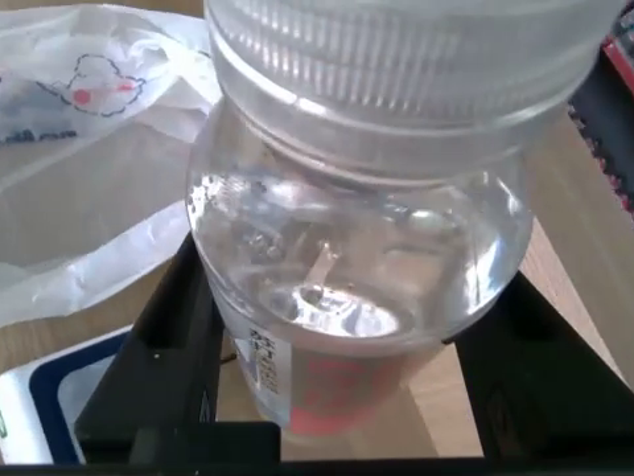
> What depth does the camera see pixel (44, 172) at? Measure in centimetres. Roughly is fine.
The estimated depth of pixel (44, 172) from the camera is 33 centimetres.
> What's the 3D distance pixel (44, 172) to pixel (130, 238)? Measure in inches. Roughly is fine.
The vector from pixel (44, 172) to pixel (130, 238) has a length of 5 inches.
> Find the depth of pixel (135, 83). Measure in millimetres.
The camera sees pixel (135, 83) at a depth of 383 millimetres.
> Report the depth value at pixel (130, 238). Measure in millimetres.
The distance between the lens and pixel (130, 238) is 287 millimetres.
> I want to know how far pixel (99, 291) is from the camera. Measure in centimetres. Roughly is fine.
From where the picture was taken, pixel (99, 291) is about 26 centimetres away.
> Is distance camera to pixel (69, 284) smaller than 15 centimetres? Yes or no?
No.
